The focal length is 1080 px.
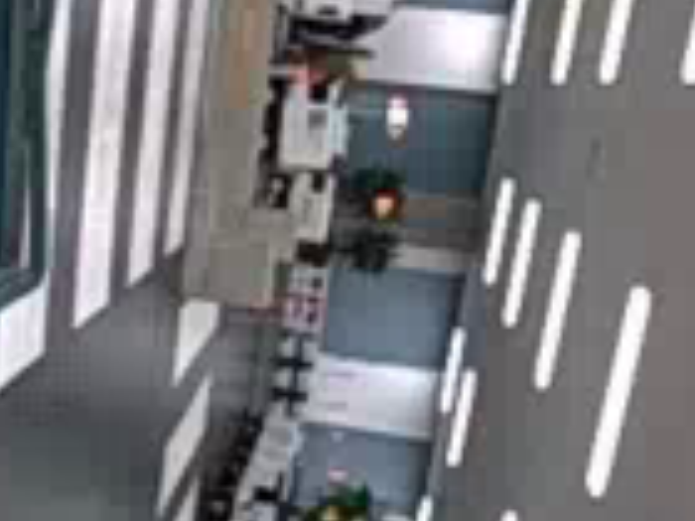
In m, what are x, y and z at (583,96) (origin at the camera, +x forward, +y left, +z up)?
(9.423, -1.802, 1.278)

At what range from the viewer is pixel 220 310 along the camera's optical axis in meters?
8.951

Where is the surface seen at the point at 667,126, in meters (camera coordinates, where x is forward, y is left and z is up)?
(6.821, -1.766, 0.739)

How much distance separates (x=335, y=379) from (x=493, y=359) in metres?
3.239

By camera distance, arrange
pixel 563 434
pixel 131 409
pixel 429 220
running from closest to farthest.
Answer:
pixel 131 409 → pixel 563 434 → pixel 429 220

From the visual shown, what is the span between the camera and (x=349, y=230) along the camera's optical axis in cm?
1372.9

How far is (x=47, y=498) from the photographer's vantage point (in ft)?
13.510

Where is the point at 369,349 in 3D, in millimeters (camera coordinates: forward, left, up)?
(13931, -229, -1145)

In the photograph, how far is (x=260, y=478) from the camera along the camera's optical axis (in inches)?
432.55

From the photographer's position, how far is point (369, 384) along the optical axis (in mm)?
13931

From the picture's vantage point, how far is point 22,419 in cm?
360.7

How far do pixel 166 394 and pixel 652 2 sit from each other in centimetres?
407.8

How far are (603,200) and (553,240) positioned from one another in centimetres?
138.7

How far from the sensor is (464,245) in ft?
45.221

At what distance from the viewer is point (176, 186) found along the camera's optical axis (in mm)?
6029

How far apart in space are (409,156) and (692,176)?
7.801m

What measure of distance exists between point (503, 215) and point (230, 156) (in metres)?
5.706

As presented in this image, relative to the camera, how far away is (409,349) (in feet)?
45.641

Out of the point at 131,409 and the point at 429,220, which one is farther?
the point at 429,220

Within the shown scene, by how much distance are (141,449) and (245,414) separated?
6.668 m

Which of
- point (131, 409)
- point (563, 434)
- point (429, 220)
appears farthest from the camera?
point (429, 220)

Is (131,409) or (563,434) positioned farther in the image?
(563,434)
